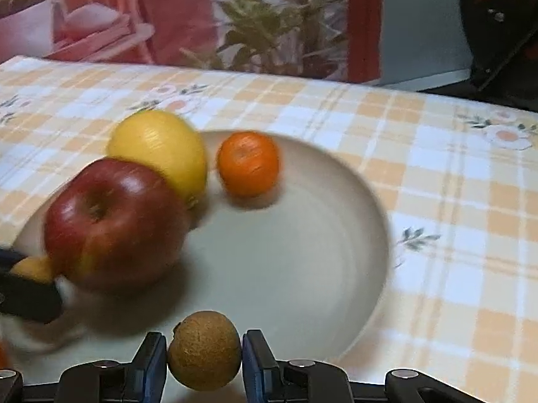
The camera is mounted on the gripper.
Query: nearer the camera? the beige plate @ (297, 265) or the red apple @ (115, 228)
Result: red apple
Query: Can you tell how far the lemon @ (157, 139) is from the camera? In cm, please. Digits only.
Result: 24.8
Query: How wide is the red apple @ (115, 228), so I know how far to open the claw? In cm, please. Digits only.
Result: 6.1
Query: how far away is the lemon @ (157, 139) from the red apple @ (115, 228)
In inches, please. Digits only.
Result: 2.9
